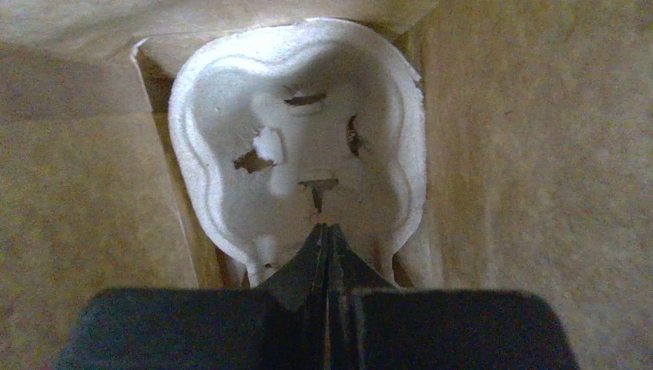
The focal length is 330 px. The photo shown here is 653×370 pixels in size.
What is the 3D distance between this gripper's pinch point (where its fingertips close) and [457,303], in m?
0.12

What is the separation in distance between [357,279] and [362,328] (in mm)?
54

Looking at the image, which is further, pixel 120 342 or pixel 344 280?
pixel 344 280

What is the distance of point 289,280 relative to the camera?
84 millimetres

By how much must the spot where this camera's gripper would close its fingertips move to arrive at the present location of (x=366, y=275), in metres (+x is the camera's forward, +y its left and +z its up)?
(-0.061, -0.010, -0.005)

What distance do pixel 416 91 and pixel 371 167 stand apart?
4.1 centimetres

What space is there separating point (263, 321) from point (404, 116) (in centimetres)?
13.3

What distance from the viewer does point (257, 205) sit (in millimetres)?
165

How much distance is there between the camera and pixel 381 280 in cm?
8.3

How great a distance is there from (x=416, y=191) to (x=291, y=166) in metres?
0.06

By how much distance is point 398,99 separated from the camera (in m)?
0.15

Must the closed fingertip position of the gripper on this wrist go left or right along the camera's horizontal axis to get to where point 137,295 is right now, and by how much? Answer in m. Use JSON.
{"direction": "left", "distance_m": 0.019}

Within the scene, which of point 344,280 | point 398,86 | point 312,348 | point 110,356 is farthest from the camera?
point 398,86

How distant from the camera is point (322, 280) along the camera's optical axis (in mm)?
88

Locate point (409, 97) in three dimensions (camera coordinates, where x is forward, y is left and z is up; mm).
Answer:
(148, -35, 41)

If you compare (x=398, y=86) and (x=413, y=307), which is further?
(x=398, y=86)

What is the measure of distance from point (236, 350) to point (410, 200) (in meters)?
0.14

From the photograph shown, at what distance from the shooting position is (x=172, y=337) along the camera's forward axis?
1.22 inches

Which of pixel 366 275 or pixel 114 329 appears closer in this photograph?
pixel 114 329

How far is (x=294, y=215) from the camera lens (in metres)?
0.17

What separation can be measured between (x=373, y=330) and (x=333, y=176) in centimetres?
13.7

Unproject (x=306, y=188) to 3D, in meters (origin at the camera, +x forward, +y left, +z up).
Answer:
(0.168, 0.012, 0.000)

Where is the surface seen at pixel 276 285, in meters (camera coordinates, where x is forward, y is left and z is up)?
(0.081, 0.013, -0.024)

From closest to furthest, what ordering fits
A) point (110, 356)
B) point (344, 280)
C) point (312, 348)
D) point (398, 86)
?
point (110, 356), point (312, 348), point (344, 280), point (398, 86)

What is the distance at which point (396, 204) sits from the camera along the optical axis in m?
0.16

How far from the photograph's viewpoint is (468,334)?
0.03m
